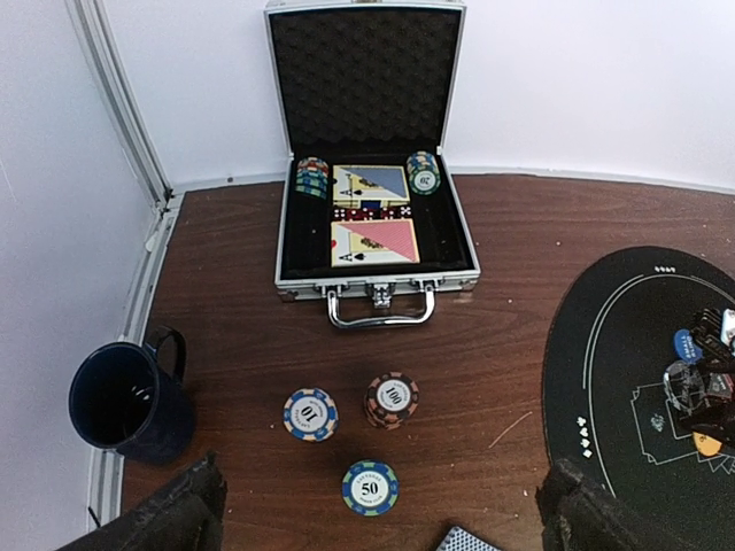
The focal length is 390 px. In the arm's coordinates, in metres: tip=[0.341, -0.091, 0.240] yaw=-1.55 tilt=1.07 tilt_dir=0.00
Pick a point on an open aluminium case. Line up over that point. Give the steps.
Open aluminium case: pixel (373, 218)
Spot straight below the gripper: (372, 521)
Gap right in the image ≈ -0.003 m
Gap up in the image ≈ 0.312 m
Image right, in the arm's axes = (cos(yaw), sin(yaw)) = (cos(-1.55), sin(-1.55)) = (0.021, -1.000)
Image up, in the arm's axes = (-sin(yaw), cos(yaw)) = (1.000, 0.021)
Move = gap right · image right + gap up · image up = -0.003 · (0.021, -1.000) + 0.312 · (1.000, 0.021) = (0.312, 0.010) m
New position = tip + move = (0.341, -0.091) + (0.312, 0.010) = (0.653, -0.081) m
Length of the move = √(0.312² + 0.010²) = 0.312 m
Lined up to begin with (within 0.02 m)? 0.312 ≥ 0.02, so no
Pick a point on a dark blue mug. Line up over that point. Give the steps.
Dark blue mug: pixel (126, 402)
Spot straight below the gripper: (372, 521)
Gap right in the image ≈ -0.233 m
Gap up in the image ≈ 0.080 m
Image right, in the arm's axes = (cos(yaw), sin(yaw)) = (cos(-1.55), sin(-1.55)) = (0.021, -1.000)
Image up, in the arm's axes = (-sin(yaw), cos(yaw)) = (1.000, 0.021)
Move = gap right · image right + gap up · image up = -0.233 · (0.021, -1.000) + 0.080 · (1.000, 0.021) = (0.075, 0.235) m
New position = tip + move = (0.341, -0.091) + (0.075, 0.235) = (0.416, 0.144) m
Length of the move = √(0.075² + 0.235²) = 0.247 m
Lined up to begin with (within 0.02 m)? 0.247 ≥ 0.02, so no
